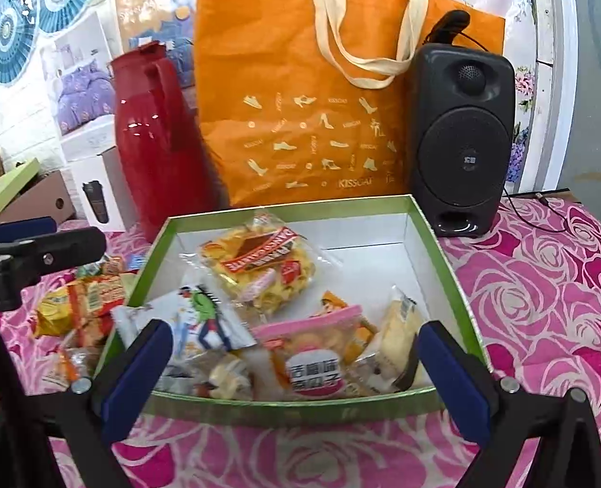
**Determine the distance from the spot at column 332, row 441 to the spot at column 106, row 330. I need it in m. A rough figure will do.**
~0.23 m

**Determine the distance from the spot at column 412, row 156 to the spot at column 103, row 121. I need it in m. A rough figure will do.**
~0.53 m

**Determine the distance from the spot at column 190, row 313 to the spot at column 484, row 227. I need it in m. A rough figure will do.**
~0.34 m

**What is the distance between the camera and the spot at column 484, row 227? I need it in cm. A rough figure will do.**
~31 cm

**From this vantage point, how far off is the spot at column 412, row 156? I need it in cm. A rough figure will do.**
~29 cm

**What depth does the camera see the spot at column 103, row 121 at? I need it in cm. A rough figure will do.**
~43 cm

